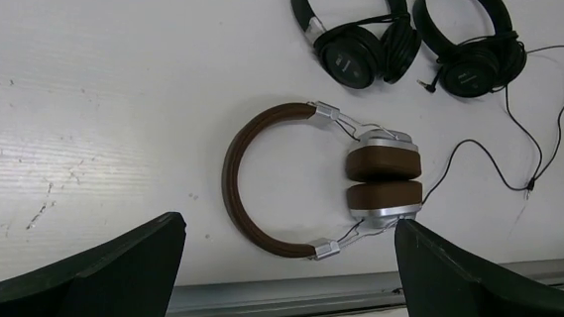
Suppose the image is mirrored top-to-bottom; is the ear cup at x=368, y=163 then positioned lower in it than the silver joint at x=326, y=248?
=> yes
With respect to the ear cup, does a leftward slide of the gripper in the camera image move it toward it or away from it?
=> away from it
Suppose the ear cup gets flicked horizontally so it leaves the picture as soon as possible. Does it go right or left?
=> right
